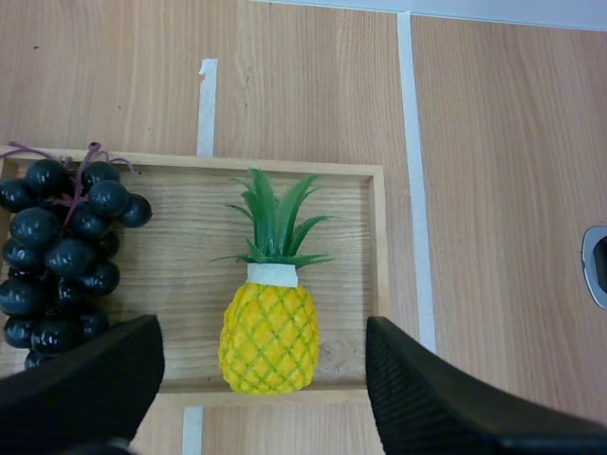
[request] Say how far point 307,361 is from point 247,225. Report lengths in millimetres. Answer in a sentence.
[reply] Measured point to point, point 307,361 and point 247,225 are 105 millimeters apart.
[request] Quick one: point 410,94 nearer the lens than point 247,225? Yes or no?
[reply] no
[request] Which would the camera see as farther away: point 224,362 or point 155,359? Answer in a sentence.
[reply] Comparing point 224,362 with point 155,359, the object at greater depth is point 224,362.
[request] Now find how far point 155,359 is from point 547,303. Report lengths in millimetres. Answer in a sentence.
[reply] The direct distance between point 547,303 and point 155,359 works out to 293 millimeters.
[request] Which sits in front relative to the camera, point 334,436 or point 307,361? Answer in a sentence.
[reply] Comparing point 334,436 with point 307,361, the nearer to the camera is point 307,361.
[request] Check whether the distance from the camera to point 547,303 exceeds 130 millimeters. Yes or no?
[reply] yes
